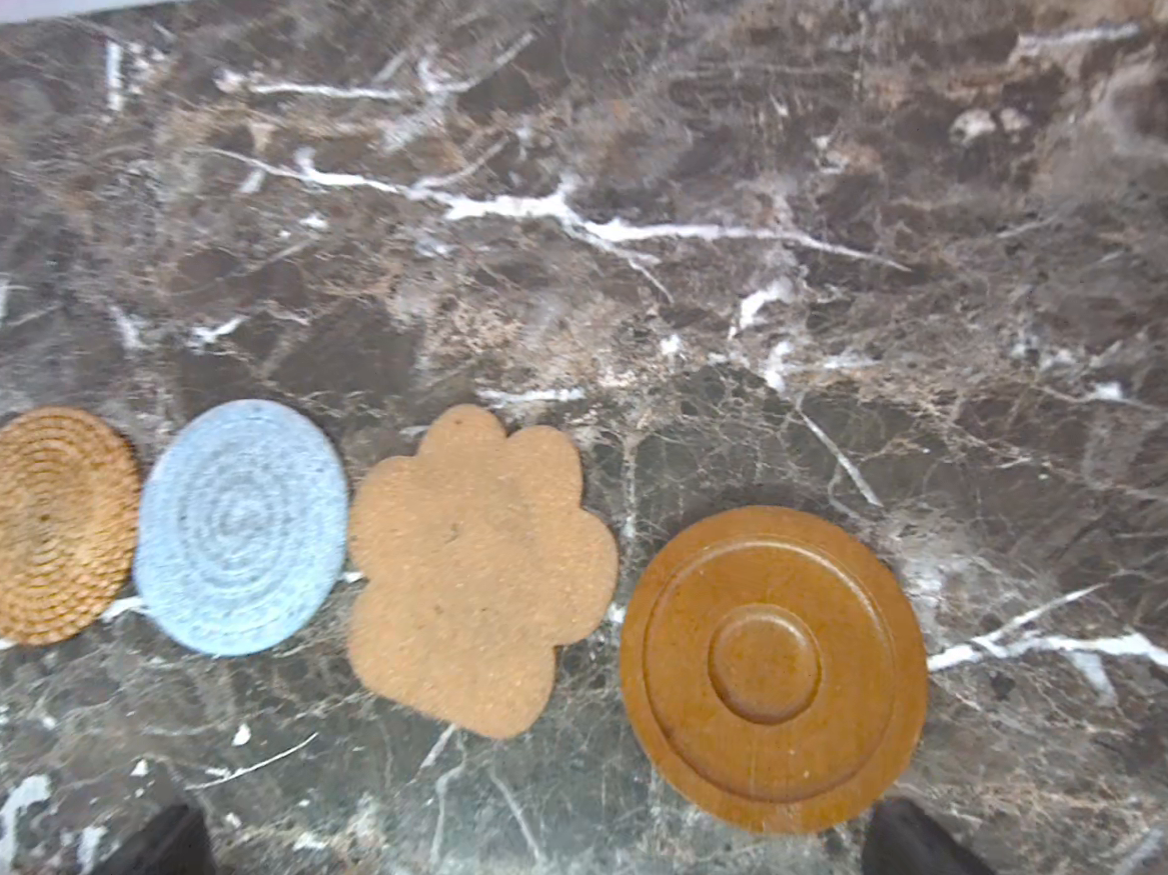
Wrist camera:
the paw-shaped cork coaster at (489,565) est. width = 4.5 inches
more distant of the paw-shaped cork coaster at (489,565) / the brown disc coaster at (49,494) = The brown disc coaster
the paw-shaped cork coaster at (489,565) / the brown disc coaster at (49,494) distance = 8.8 inches
